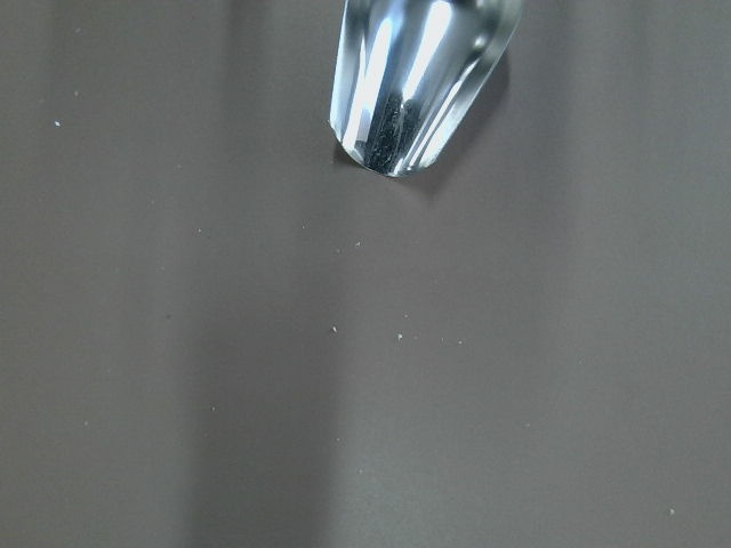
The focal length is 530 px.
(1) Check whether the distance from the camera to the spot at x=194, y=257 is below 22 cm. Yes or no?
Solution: No.
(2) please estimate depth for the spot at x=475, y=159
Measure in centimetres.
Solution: It's 32.6 cm away.
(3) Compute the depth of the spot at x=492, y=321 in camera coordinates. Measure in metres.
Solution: Roughly 0.322 m.
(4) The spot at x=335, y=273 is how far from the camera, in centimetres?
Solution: Close to 33.0 cm.
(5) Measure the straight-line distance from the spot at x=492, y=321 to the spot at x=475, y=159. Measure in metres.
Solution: approx 0.100 m
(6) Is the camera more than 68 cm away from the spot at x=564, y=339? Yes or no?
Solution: No.
